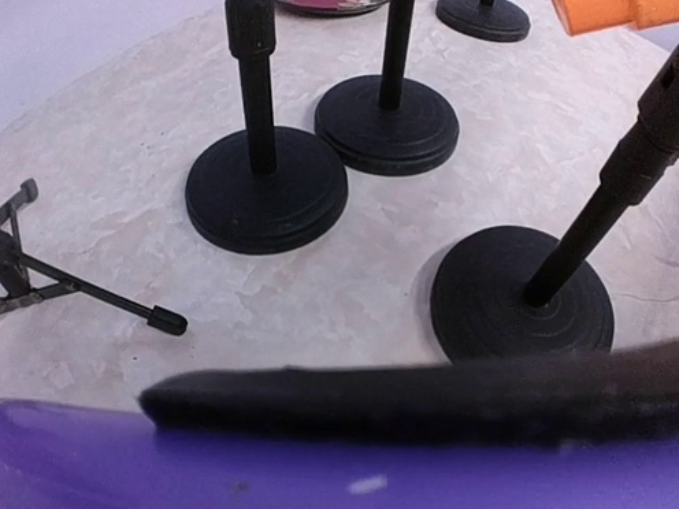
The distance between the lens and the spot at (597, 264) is 11.7 inches.
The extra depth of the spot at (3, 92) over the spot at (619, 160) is 7.5 inches.
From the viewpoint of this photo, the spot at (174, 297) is 10.8 inches away.
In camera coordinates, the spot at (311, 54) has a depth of 17.3 inches.
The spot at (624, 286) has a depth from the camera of 11.3 inches.
